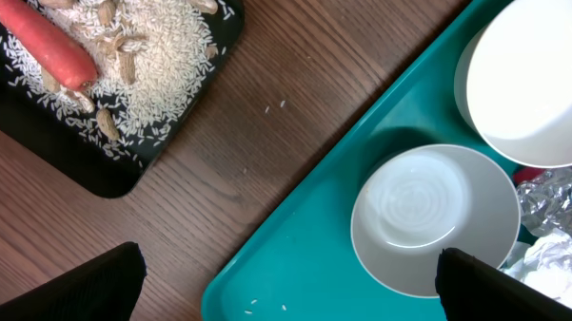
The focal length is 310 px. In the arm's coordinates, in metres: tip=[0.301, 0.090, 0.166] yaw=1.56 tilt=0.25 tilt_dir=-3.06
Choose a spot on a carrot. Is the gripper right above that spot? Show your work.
Carrot: pixel (58, 53)
Where the gripper would land: (295, 149)
Gap right in the image ≈ -0.175 m
Gap up in the image ≈ 0.075 m
Image right, in the arm's axes = (cos(yaw), sin(yaw)) = (cos(1.56), sin(1.56)) = (0.011, 1.000)
Image up, in the arm's axes = (-sin(yaw), cos(yaw)) = (-1.000, 0.011)
Move = gap right × image right + gap up × image up = -0.175 × (0.011, 1.000) + 0.075 × (-1.000, 0.011) = (-0.077, -0.174) m
Target = tip + move = (0.301, 0.090) + (-0.077, -0.174) = (0.224, -0.084) m
Distance to move = √((-0.077)² + (-0.174)²) = 0.190 m
Lined up (within 0.02 m)? 0.190 ≥ 0.02, so no
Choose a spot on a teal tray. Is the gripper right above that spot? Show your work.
Teal tray: pixel (295, 270)
Where the gripper would land: (295, 149)
Gap right in the image ≈ 0.002 m
Gap up in the image ≈ -0.114 m
Image right, in the arm's axes = (cos(yaw), sin(yaw)) = (cos(1.56), sin(1.56)) = (0.011, 1.000)
Image up, in the arm's axes = (-sin(yaw), cos(yaw)) = (-1.000, 0.011)
Move = gap right × image right + gap up × image up = 0.002 × (0.011, 1.000) + (-0.114) × (-1.000, 0.011) = (0.114, 0.001) m
Target = tip + move = (0.301, 0.090) + (0.114, 0.001) = (0.415, 0.091) m
Distance to move = √(0.114² + 0.001²) = 0.114 m
Lined up (within 0.02 m)? 0.114 ≥ 0.02, so no
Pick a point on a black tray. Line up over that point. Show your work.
Black tray: pixel (107, 177)
Where the gripper would land: (295, 149)
Gap right in the image ≈ -0.160 m
Gap up in the image ≈ -0.024 m
Image right, in the arm's axes = (cos(yaw), sin(yaw)) = (cos(1.56), sin(1.56)) = (0.011, 1.000)
Image up, in the arm's axes = (-sin(yaw), cos(yaw)) = (-1.000, 0.011)
Move = gap right × image right + gap up × image up = -0.160 × (0.011, 1.000) + (-0.024) × (-1.000, 0.011) = (0.022, -0.160) m
Target = tip + move = (0.301, 0.090) + (0.022, -0.160) = (0.323, -0.070) m
Distance to move = √(0.022² + (-0.160)²) = 0.162 m
Lined up already (within 0.02 m)? 0.162 ≥ 0.02, so no
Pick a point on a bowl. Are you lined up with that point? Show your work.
Bowl: pixel (437, 201)
Where the gripper would land: (295, 149)
Gap right in the image ≈ 0.121 m
Gap up in the image ≈ -0.042 m
Image right, in the arm's axes = (cos(yaw), sin(yaw)) = (cos(1.56), sin(1.56)) = (0.011, 1.000)
Image up, in the arm's axes = (-sin(yaw), cos(yaw)) = (-1.000, 0.011)
Move = gap right × image right + gap up × image up = 0.121 × (0.011, 1.000) + (-0.042) × (-1.000, 0.011) = (0.043, 0.121) m
Target = tip + move = (0.301, 0.090) + (0.043, 0.121) = (0.344, 0.211) m
Distance to move = √(0.043² + 0.121²) = 0.128 m
Lined up (within 0.02 m)? 0.128 ≥ 0.02, so no
